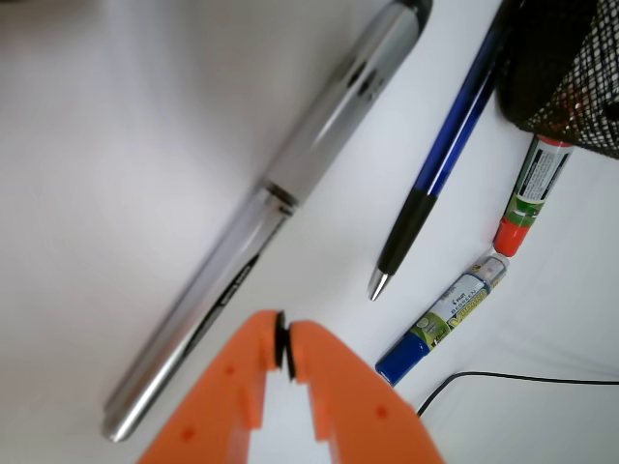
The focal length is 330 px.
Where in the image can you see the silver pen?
(262, 217)

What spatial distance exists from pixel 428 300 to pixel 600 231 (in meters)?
0.40

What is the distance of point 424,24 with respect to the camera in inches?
3.71

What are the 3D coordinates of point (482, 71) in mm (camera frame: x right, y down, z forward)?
(59, -60, 120)

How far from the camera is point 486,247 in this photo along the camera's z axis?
10.07 inches

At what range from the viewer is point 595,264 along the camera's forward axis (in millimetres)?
484

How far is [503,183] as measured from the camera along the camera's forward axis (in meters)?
0.21

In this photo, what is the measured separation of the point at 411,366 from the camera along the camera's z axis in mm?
226

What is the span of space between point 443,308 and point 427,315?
1.2 cm

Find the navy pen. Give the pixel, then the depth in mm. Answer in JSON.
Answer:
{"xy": [440, 164], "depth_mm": 129}

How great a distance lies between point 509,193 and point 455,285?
0.245ft

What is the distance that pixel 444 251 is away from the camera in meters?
0.21

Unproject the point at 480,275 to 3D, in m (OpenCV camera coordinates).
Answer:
(0.119, 0.028, 0.246)

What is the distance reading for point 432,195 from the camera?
13.4cm

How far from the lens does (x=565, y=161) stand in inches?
7.79

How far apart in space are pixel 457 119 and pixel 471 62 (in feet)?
0.07
